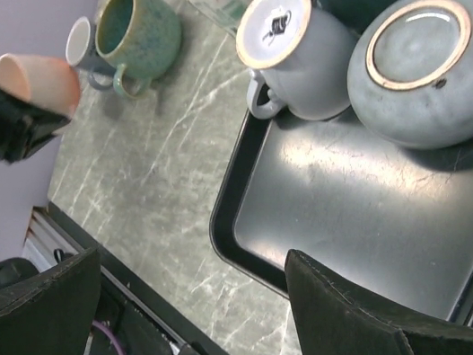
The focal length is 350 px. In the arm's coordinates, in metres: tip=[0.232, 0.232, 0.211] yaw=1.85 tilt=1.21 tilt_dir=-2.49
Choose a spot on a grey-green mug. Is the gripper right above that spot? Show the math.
Grey-green mug: at (139, 31)
Where the gripper would land: (368, 268)
Error right in the image ≈ -0.215 m
Error up in the image ≈ 0.286 m
Image right, in the arm's axes = (cos(yaw), sin(yaw)) = (cos(1.85), sin(1.85)) = (-0.276, 0.961)
Image up, in the arm's axes = (-sin(yaw), cos(yaw)) = (-0.961, -0.276)
Move = error right × image right + error up × image up = -0.215 × (-0.276, 0.961) + 0.286 × (-0.961, -0.276) = (-0.216, -0.286) m
Target = tip + move = (0.232, 0.232) + (-0.216, -0.286) = (0.016, -0.054) m
Distance to move = √((-0.216)² + (-0.286)²) = 0.358 m
Lined up (within 0.02 m)? 0.358 ≥ 0.02, so no
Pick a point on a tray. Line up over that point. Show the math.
Tray: at (390, 216)
Where the gripper would land: (368, 268)
Error right in the image ≈ 0.021 m
Error up in the image ≈ 0.041 m
Image right, in the arm's axes = (cos(yaw), sin(yaw)) = (cos(1.85), sin(1.85)) = (-0.276, 0.961)
Image up, in the arm's axes = (-sin(yaw), cos(yaw)) = (-0.961, -0.276)
Move = error right × image right + error up × image up = 0.021 × (-0.276, 0.961) + 0.041 × (-0.961, -0.276) = (-0.045, 0.009) m
Target = tip + move = (0.232, 0.232) + (-0.045, 0.009) = (0.187, 0.241) m
Distance to move = √((-0.045)² + 0.009²) = 0.046 m
Lined up before moving (within 0.02 m)? 0.046 ≥ 0.02, so no
